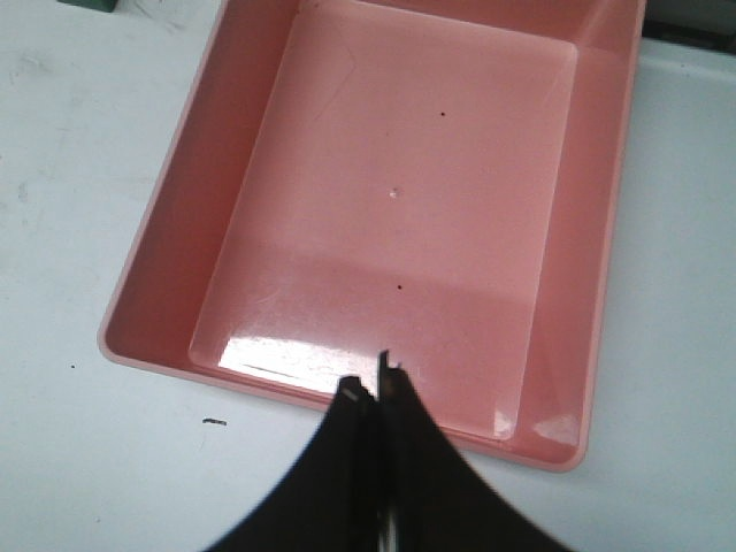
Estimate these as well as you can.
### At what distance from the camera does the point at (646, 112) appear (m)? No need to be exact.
about 0.43 metres

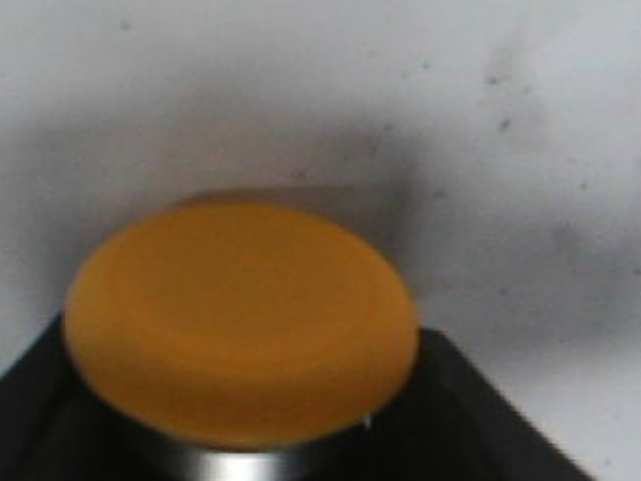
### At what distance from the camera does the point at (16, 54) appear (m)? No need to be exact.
about 0.11 metres

